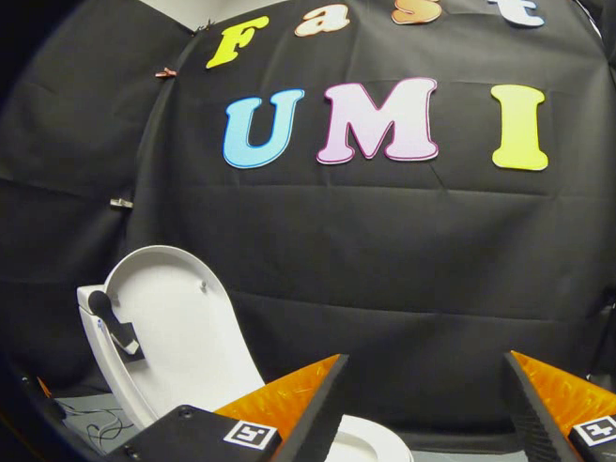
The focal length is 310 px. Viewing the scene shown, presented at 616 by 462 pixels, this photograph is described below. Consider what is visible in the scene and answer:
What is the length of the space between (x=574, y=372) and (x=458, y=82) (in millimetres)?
1096

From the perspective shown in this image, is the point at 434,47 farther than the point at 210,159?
No

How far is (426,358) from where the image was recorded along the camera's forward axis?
74.9cm

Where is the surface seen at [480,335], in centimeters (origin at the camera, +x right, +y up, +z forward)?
(43.6, -32.9, 68.1)

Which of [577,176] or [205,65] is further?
[205,65]

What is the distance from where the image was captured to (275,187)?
103.5cm

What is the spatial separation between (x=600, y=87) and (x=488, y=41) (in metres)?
0.430

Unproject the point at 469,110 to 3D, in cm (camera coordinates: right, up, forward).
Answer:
(43.4, 41.5, 74.2)

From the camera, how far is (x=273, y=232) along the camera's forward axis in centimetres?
101.5

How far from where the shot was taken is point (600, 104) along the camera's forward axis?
0.515m

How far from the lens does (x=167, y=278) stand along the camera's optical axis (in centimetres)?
62.4

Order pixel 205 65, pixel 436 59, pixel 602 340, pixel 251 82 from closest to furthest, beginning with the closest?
pixel 602 340
pixel 436 59
pixel 251 82
pixel 205 65

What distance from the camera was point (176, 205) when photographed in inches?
51.98

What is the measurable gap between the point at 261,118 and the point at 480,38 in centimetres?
87.8

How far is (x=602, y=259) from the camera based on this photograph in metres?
0.519

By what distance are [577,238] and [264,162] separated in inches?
40.65

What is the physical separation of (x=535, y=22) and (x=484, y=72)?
1.407 ft

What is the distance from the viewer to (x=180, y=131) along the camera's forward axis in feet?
4.650

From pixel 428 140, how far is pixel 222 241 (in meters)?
0.813

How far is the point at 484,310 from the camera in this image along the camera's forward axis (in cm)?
68.3

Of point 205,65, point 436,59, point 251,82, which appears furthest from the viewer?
point 205,65

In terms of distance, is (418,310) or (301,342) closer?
(418,310)

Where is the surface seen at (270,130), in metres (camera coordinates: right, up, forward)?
(-0.163, 0.415, 1.100)
